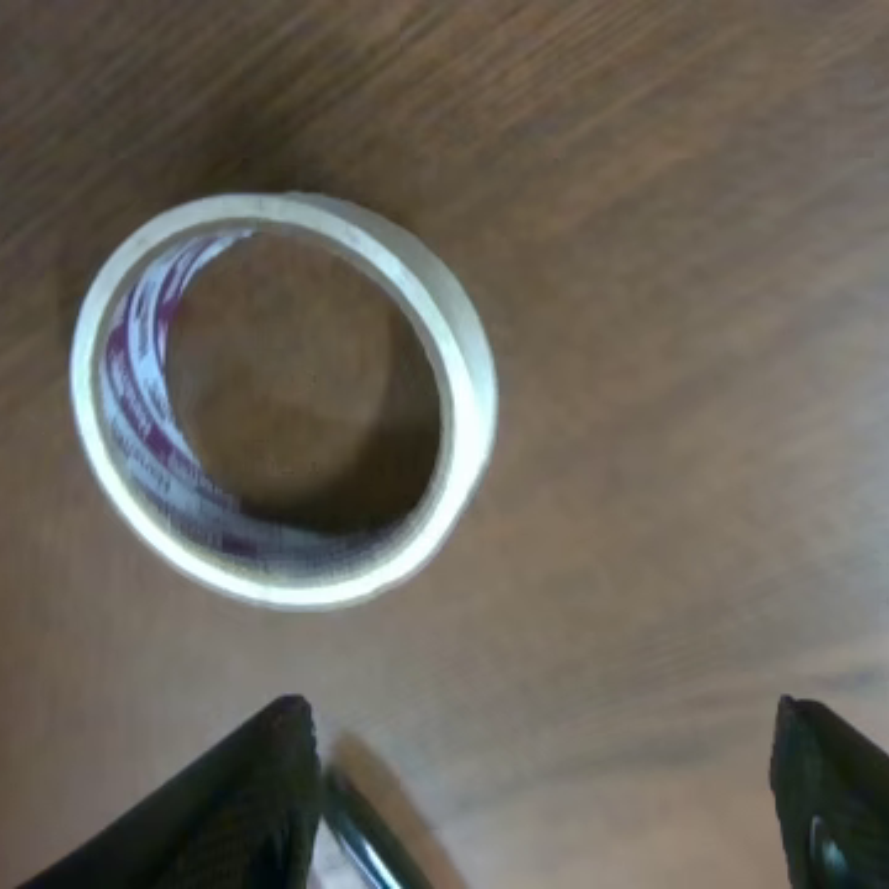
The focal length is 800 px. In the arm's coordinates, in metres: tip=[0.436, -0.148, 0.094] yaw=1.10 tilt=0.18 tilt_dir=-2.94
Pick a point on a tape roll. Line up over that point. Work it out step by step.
Tape roll: pixel (280, 566)
Spot straight below the gripper: (602, 466)
Error right in the picture ≈ -0.074 m
Error up in the picture ≈ -0.022 m
Picture right, in the arm's axes = (cos(yaw), sin(yaw)) = (cos(1.10), sin(1.10)) = (0.454, 0.891)
Picture up, in the arm's axes = (-sin(yaw), cos(yaw)) = (-0.891, 0.454)
Move = error right × picture right + error up × picture up = -0.074 × (0.454, 0.891) + (-0.022) × (-0.891, 0.454) = (-0.014, -0.076) m
New position = tip + move = (0.436, -0.148) + (-0.014, -0.076) = (0.422, -0.224) m
Distance to move = √((-0.014)² + (-0.076)²) = 0.077 m
Lined up to begin with (within 0.02 m)? 0.077 ≥ 0.02, so no
